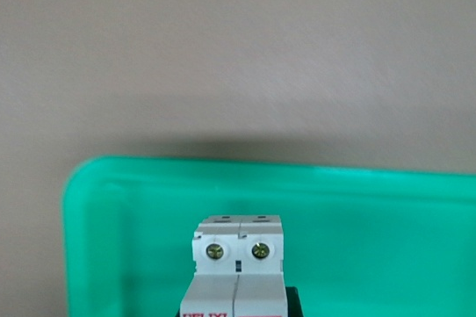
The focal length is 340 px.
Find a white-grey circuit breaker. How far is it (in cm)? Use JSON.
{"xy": [234, 306], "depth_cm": 12.0}
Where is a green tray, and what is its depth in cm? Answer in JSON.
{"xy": [427, 260], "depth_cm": 24.9}
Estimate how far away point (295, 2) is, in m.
0.22
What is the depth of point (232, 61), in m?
0.23
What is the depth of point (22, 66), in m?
0.24
